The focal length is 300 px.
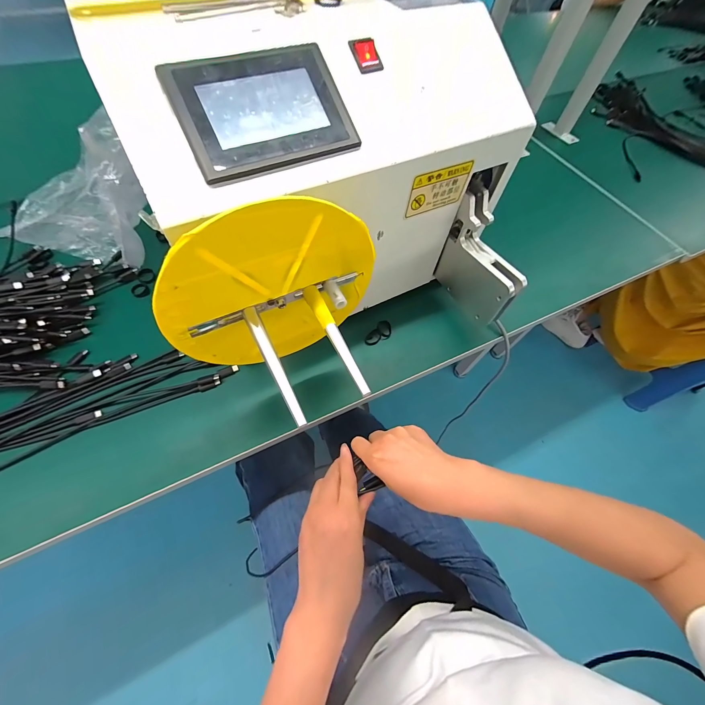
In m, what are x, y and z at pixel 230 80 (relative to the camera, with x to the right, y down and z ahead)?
(-0.100, -0.223, 0.247)

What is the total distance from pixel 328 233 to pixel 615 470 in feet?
5.937

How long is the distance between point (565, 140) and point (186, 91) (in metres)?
0.881

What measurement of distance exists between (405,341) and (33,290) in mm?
538

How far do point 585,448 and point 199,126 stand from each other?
71.12 inches

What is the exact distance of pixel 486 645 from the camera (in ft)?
0.920

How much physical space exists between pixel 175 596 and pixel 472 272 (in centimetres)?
149.7

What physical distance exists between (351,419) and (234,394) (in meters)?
0.324

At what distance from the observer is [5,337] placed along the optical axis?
0.378m

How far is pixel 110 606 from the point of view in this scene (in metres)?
1.031

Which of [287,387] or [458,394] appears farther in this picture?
[458,394]

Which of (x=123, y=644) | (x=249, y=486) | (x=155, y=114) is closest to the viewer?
(x=155, y=114)

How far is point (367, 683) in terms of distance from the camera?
0.952 feet

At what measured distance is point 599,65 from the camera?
25.13 inches

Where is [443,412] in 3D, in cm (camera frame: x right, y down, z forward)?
(35.9, 23.8, 119.0)

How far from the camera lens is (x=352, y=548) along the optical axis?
0.268 m

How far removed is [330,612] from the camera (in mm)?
255

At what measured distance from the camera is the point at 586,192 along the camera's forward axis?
678 millimetres

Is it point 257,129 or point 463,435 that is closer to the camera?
point 257,129

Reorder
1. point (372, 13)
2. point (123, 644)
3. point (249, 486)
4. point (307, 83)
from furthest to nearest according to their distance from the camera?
point (123, 644) → point (249, 486) → point (372, 13) → point (307, 83)

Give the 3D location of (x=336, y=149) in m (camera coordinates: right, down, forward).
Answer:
(-0.014, -0.179, 0.266)

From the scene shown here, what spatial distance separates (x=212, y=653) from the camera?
111.7cm

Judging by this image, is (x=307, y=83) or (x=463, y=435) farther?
(x=463, y=435)
